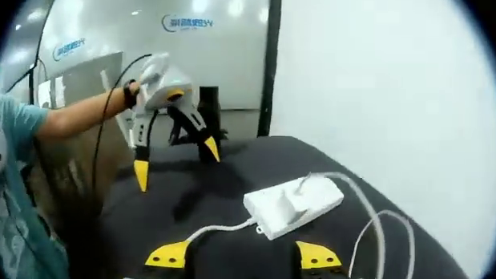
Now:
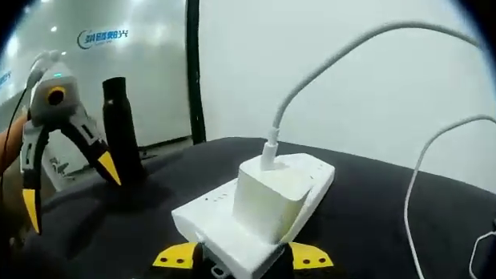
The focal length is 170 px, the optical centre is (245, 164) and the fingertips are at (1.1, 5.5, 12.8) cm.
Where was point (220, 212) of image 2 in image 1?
[269, 204]
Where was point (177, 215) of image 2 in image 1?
[246, 198]
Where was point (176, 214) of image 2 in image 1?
[246, 197]
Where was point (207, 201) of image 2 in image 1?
[263, 195]
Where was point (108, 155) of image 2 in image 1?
[212, 139]
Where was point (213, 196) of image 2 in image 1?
[268, 192]
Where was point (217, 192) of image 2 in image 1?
[271, 190]
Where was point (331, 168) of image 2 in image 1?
[341, 195]
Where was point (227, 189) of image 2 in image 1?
[276, 191]
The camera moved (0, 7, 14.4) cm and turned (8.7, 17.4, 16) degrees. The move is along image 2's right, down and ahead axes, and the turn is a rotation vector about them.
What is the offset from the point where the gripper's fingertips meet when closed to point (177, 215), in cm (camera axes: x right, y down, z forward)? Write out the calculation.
Match in image 1: (246, 198)
Lens distortion: too large to triangulate
Estimated depth ~ 14.4 cm
Right of the camera ~ -6.3 cm
Down from the camera ~ 4.7 cm
Offset = (right, down, depth) - fingertips = (-6.3, 4.7, 14.4) - (1.1, 5.5, 12.8) = (-7.4, -0.8, 1.6) cm
Would closing now pinch that exact spot? no
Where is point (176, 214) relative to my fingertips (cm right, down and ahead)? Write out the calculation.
Match in image 1: (246, 197)
Lens distortion: too large to triangulate
Estimated depth ~ 14.5 cm
Right of the camera ~ -6.5 cm
Down from the camera ~ 4.6 cm
Offset = (right, down, depth) - fingertips = (-6.5, 4.6, 14.5) - (1.1, 5.5, 12.8) = (-7.6, -0.9, 1.7) cm
Would closing now pinch that exact spot? no
